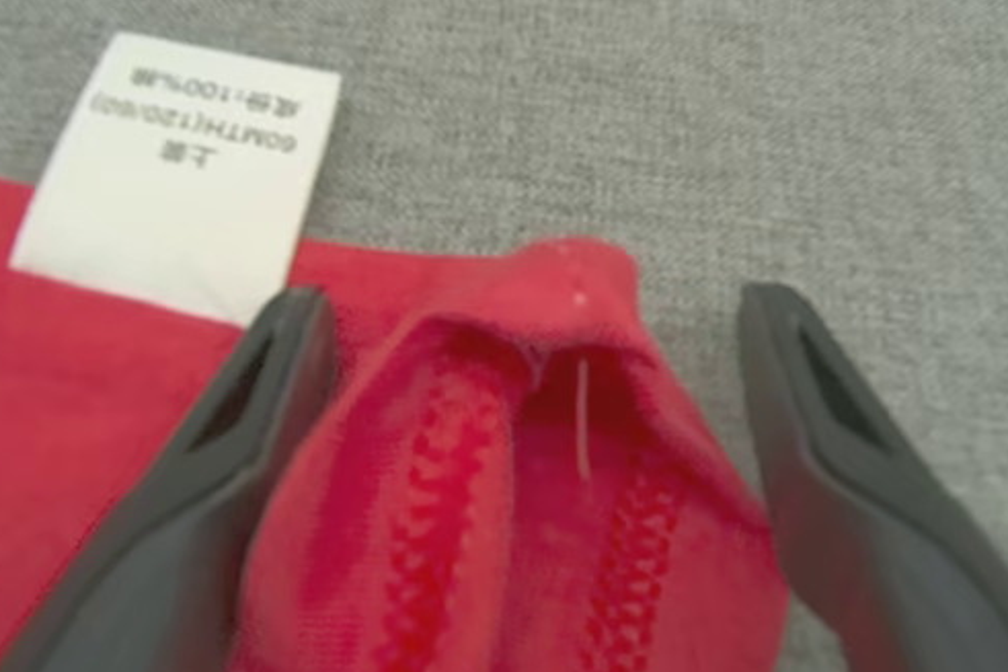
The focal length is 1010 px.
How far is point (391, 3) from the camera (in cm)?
13.3
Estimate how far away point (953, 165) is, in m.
0.12
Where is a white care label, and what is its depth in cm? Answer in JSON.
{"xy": [183, 175], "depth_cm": 10.8}
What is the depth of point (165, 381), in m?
0.10
